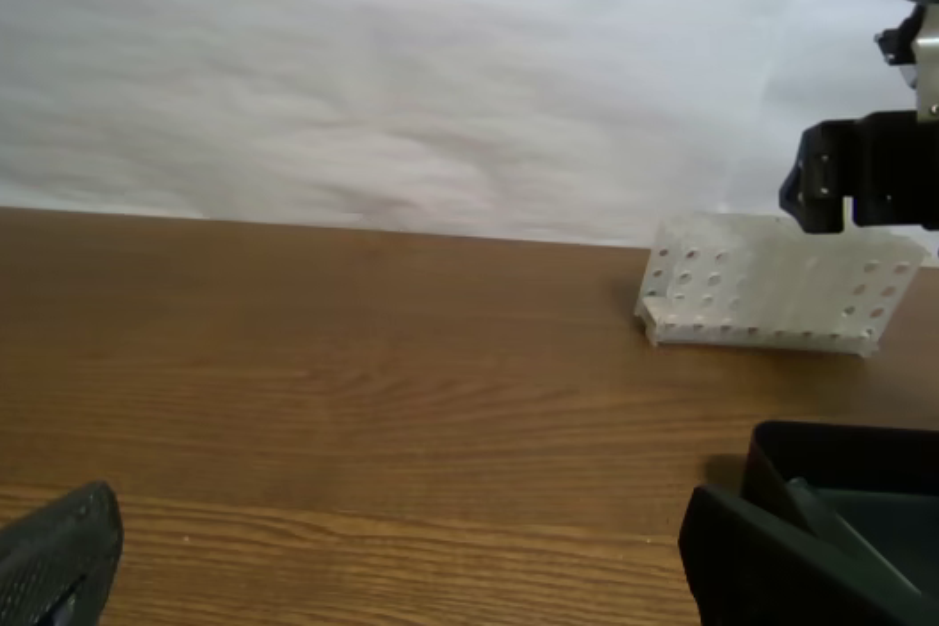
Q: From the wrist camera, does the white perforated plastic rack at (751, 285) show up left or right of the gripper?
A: right
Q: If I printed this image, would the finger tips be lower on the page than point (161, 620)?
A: No.
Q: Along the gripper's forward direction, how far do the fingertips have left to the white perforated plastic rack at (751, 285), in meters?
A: Roughly 0.347 meters.
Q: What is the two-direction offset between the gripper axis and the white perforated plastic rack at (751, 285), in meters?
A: Right: 0.250 meters; down: 0.107 meters.
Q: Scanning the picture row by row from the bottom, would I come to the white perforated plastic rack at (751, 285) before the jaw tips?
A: No.
